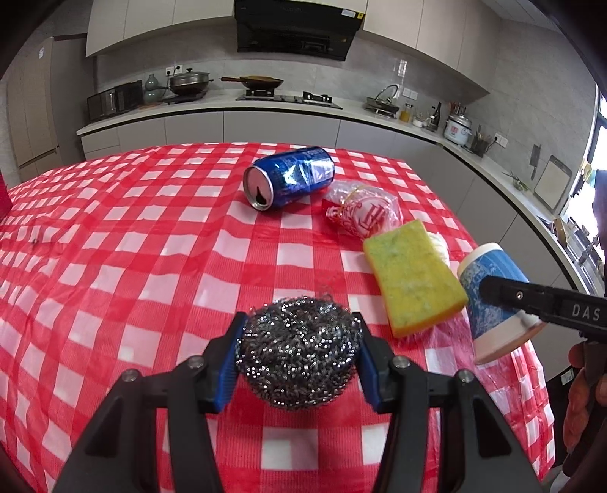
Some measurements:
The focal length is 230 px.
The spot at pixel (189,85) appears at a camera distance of one thousand two hundred fourteen millimetres.
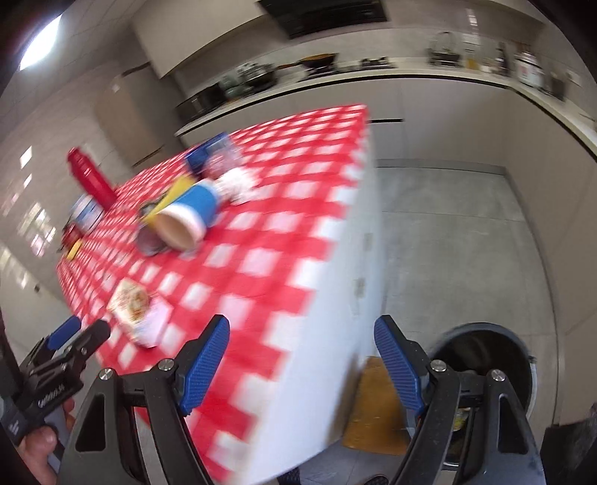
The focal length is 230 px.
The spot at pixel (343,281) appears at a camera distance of two hundred eighty-seven millimetres.
